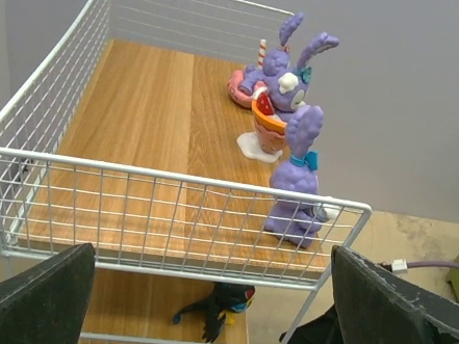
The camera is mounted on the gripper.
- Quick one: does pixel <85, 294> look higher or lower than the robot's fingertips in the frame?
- In the frame, pixel <85, 294> appears lower than the robot's fingertips.
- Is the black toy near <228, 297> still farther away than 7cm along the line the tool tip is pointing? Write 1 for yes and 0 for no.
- 1
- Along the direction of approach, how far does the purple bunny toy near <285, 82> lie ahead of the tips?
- Still 16.7cm.
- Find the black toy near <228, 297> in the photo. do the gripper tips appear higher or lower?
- The gripper tips are higher in the photo.
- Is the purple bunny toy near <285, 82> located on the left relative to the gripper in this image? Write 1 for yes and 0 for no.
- 0
